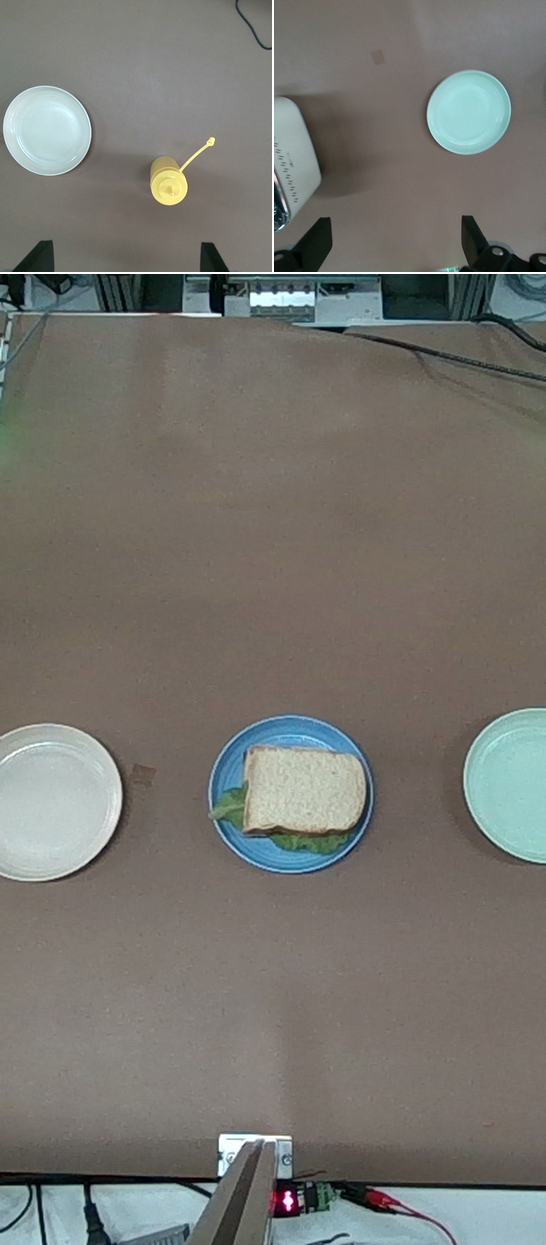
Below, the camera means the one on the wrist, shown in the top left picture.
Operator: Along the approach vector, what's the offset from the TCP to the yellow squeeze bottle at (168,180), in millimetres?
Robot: 254 mm
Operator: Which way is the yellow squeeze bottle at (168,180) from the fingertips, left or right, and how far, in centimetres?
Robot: right by 5.1 cm
